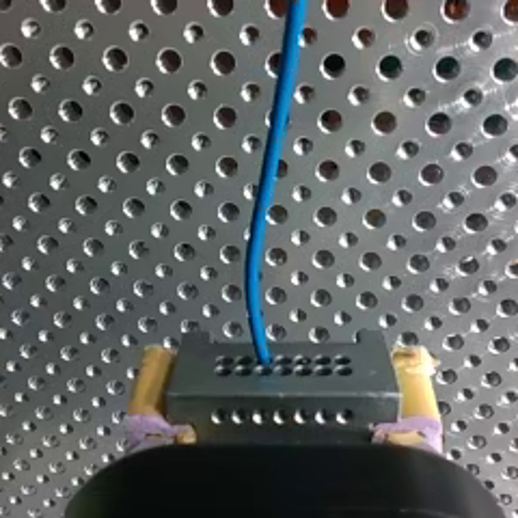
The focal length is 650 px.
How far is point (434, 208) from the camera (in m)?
0.258
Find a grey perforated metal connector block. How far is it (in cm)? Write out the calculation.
Location: (314, 398)
Opposite edges: (169, 389), (397, 386)
Size in pixels = √((397 - 169)² + (389 - 386)²) = 228 px
Physical size ≈ 3.9 cm
Distance from the camera = focal length × physical size / size in pixels = 650 × 3.9 / 228 = 11.1 cm
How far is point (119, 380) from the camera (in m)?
0.319
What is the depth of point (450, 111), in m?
0.238
